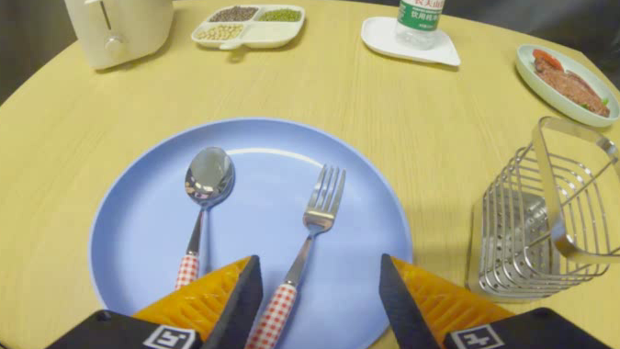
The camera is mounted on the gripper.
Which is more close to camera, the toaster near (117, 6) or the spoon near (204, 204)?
spoon
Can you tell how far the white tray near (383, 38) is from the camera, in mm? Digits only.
396
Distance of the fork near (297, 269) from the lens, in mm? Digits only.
182
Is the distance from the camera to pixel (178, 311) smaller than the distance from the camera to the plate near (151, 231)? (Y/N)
Y
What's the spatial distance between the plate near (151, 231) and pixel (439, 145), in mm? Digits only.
269
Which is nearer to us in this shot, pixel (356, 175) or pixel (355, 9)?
pixel (356, 175)
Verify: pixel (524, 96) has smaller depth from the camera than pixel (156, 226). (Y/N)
N
